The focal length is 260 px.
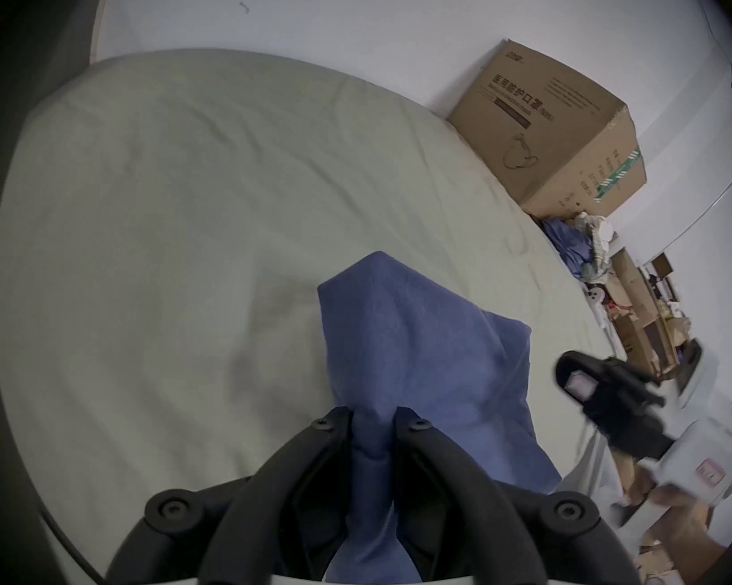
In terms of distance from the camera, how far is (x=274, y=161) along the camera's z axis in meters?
0.26

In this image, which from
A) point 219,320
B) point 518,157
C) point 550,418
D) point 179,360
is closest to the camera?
point 179,360

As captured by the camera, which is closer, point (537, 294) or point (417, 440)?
point (417, 440)

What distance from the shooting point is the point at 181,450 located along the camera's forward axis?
0.10 metres

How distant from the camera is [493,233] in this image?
0.42 m

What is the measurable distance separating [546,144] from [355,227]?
73.8 centimetres

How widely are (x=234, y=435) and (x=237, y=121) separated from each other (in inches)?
14.89

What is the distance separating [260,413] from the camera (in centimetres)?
13.9

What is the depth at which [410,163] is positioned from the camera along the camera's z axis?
0.42m

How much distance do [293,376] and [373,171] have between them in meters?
0.30

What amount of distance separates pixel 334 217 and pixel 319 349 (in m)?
0.14

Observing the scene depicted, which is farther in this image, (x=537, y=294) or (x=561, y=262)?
(x=561, y=262)

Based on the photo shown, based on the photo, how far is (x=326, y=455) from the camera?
7.0 centimetres

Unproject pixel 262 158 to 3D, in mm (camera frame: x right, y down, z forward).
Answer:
(-123, -159, 259)

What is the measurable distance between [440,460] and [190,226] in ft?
0.77

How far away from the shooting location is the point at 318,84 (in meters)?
0.49

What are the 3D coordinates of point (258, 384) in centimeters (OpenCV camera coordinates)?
(-7.0, 5.9, 14.8)

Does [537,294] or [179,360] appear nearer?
[179,360]

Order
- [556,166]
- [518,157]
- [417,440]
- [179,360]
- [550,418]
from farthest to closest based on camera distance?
1. [518,157]
2. [556,166]
3. [550,418]
4. [179,360]
5. [417,440]

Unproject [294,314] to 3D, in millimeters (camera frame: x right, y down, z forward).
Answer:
(-54, 17, 185)

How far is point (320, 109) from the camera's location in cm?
40.1

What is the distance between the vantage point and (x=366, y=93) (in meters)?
0.60

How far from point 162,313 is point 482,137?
1.04 metres
